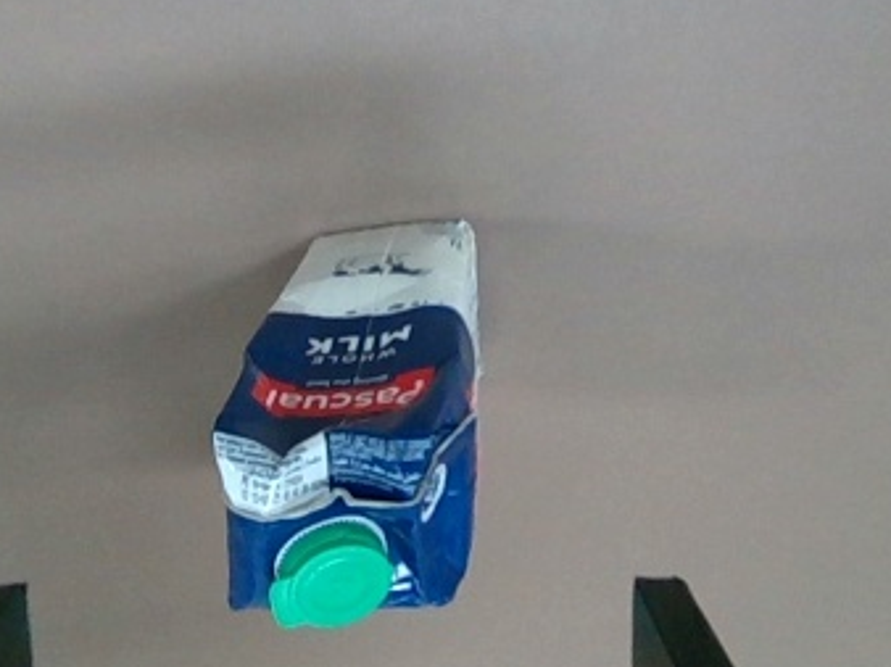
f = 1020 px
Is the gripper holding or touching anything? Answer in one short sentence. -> No, the gripper is open and isn't holding or touching anything.
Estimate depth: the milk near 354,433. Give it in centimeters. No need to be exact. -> 28 cm
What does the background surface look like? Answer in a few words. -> A plain greyish-beige surface
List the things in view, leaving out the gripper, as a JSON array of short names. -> ["milk carton"]
